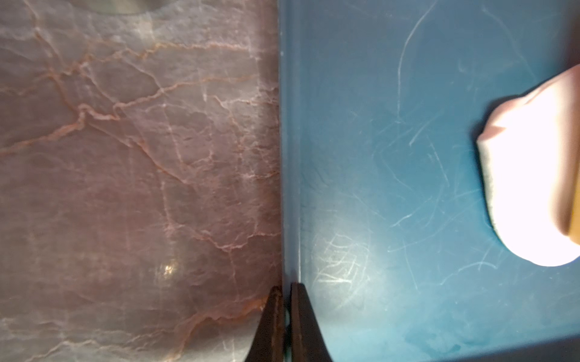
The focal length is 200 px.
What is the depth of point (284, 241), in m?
0.10
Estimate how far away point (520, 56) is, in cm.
9.9
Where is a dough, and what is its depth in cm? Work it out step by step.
Location: (528, 138)
Endpoints: (528, 94), (528, 260)
Size in the image = 260 - 94 = 166 px
Real size ≈ 8.2 cm
Depth = focal length * real size / size in the image = 200 * 8.2 / 166 = 9.9 cm
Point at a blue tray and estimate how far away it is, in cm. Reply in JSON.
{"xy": [397, 73], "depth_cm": 9.2}
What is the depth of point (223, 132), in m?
0.09
